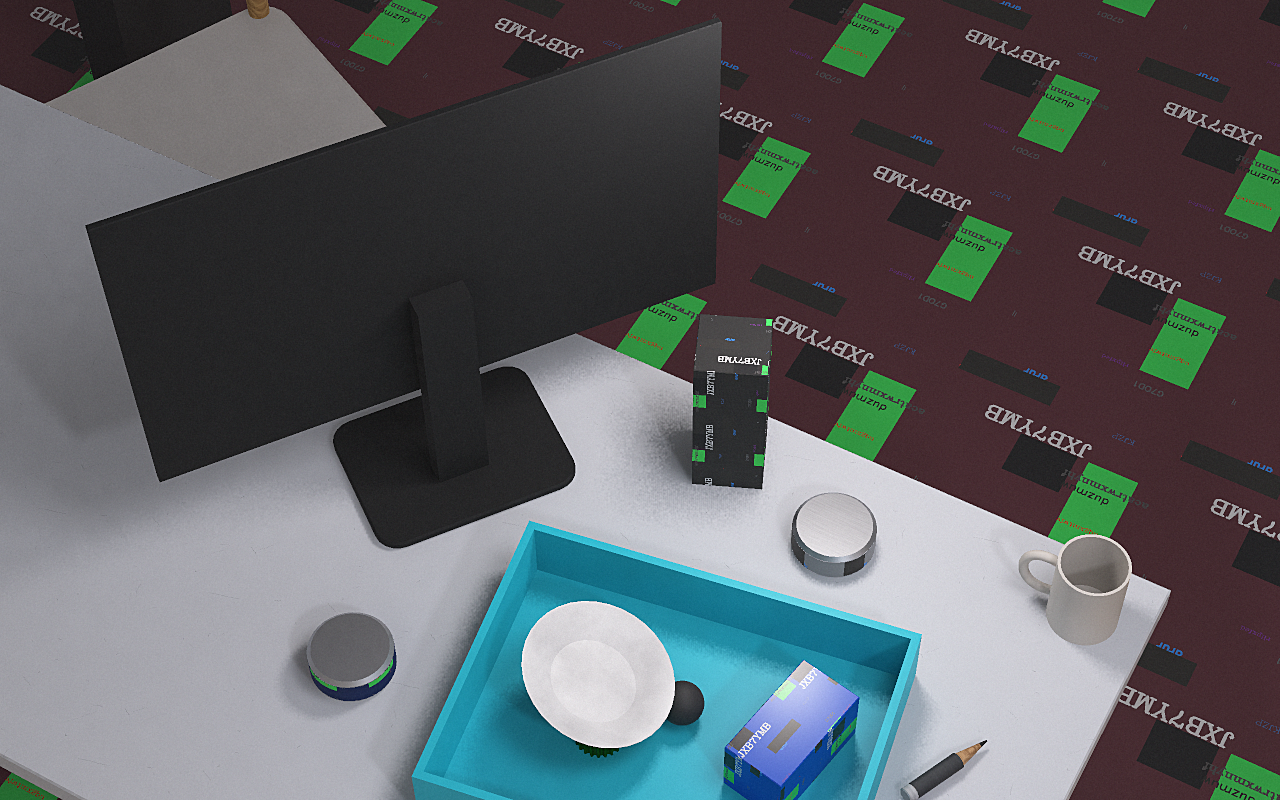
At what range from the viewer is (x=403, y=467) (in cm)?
252.1

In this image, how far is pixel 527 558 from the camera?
2399 mm

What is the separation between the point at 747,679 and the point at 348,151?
25.76 inches

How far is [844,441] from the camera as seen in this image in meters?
3.361

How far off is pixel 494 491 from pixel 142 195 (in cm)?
59.1

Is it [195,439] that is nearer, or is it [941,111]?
[195,439]

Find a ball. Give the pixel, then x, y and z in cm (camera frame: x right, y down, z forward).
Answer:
(686, 704), at (4.4, 28.9, 231.1)

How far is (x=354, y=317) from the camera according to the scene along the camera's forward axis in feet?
7.534

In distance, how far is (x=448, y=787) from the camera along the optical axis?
7.292ft

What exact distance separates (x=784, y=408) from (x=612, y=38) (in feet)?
2.534

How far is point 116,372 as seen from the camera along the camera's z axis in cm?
261.2

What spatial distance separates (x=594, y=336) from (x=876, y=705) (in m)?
1.224

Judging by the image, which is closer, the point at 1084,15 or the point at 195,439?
the point at 195,439

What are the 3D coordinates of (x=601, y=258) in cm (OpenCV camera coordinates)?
(-3.8, -13.9, 239.0)

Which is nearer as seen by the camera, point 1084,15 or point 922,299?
point 922,299

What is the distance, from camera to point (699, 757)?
2.320 meters

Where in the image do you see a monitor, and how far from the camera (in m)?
(422, 280), 2.299 m

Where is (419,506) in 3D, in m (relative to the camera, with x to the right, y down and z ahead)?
(-0.225, 0.109, 2.491)

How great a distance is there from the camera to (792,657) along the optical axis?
2.386 m
